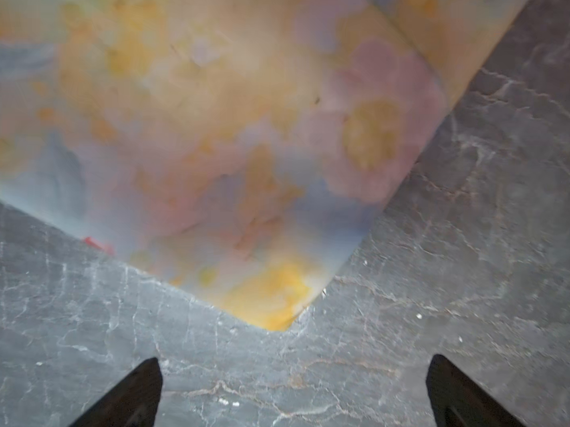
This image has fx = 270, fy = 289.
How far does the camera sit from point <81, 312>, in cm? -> 14.4cm.
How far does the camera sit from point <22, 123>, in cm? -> 9.0cm.
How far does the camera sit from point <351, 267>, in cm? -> 15.3cm.
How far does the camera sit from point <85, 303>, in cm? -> 14.2cm.
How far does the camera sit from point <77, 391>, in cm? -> 15.7cm.
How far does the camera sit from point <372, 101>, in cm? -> 10.1cm.
